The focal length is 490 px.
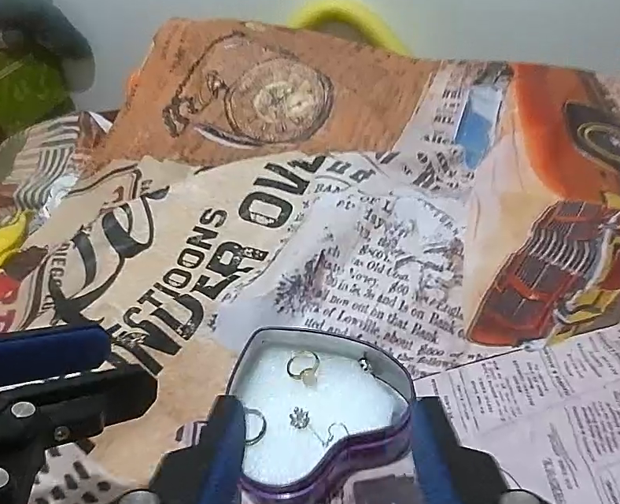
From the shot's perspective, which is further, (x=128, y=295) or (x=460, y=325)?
(x=128, y=295)

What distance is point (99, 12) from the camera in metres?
1.41

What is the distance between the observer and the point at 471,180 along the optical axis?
1.557 ft

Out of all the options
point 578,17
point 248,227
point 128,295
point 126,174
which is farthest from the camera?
point 578,17

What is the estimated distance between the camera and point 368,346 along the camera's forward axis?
0.26 m

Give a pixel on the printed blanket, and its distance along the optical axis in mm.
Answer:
(614, 441), 209 mm

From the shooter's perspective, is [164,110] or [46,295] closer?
[46,295]

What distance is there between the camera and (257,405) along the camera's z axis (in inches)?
9.74

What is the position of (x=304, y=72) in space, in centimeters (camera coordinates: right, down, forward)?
(-0.8, -22.6, 58.5)

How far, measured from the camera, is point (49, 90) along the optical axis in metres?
1.51

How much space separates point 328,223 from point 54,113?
1.64 m

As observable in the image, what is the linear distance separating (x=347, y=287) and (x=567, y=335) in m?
0.15

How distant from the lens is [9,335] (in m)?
0.14

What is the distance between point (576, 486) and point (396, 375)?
0.370ft

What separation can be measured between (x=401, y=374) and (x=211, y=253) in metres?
0.18

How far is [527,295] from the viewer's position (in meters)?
0.30

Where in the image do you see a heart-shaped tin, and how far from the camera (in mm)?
(322,425), 232 mm

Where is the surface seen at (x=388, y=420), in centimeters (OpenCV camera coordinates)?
(3.9, 8.3, 22.9)

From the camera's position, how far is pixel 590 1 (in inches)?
40.14
